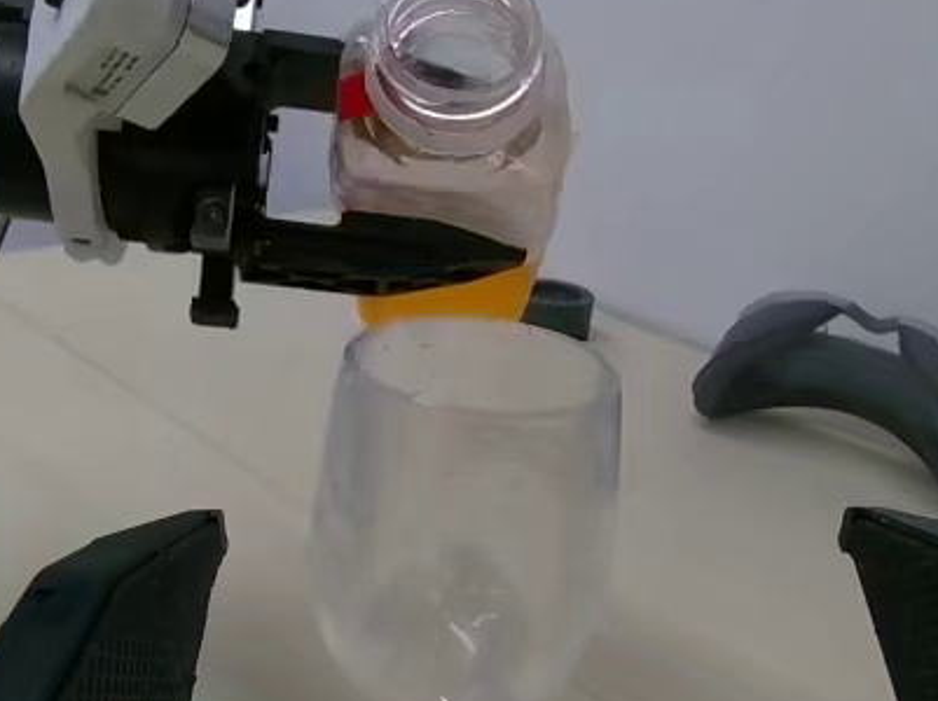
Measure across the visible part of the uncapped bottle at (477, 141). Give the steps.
Real span ≈ 5.7 cm
Opposite edges: (335, 141), (569, 141)
Span in pixels = 569 - 335 = 234 px
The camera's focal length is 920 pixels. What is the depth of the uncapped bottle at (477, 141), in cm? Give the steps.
Distance = focal length * real span / span in pixels = 920 * 5.7 / 234 = 22.4 cm
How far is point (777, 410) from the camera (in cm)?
59.9
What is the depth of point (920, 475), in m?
0.544
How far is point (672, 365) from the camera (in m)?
0.644
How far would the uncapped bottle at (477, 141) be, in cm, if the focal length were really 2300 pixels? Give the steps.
Distance = focal length * real span / span in pixels = 2300 * 5.7 / 234 = 56.0 cm
